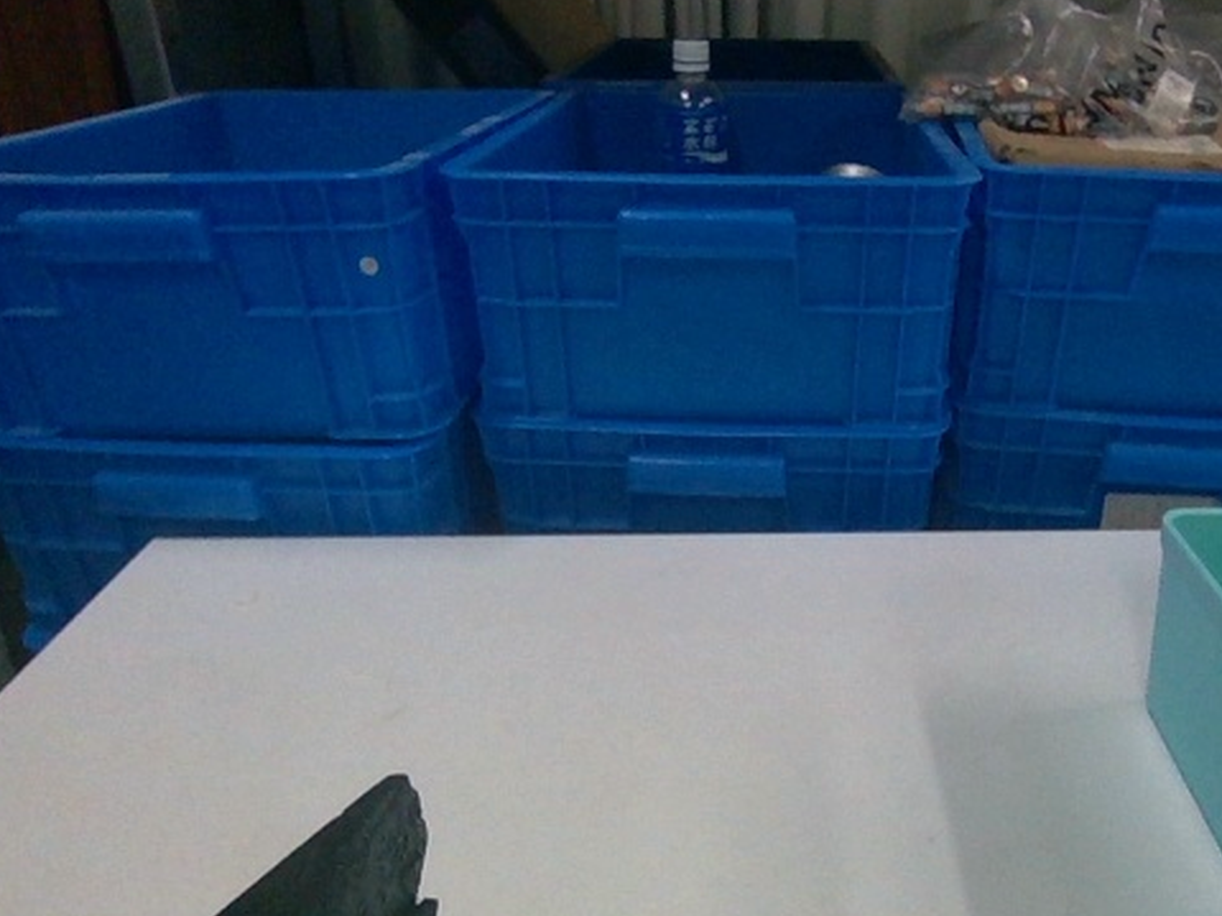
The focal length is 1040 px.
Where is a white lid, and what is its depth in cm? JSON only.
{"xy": [692, 52], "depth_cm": 85.8}
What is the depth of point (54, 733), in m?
0.49
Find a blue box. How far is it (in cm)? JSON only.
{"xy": [771, 289], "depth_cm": 62.4}
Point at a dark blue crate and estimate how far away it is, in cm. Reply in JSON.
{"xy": [567, 478], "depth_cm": 69.4}
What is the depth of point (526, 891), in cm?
40.4
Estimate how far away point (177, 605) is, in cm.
57.8
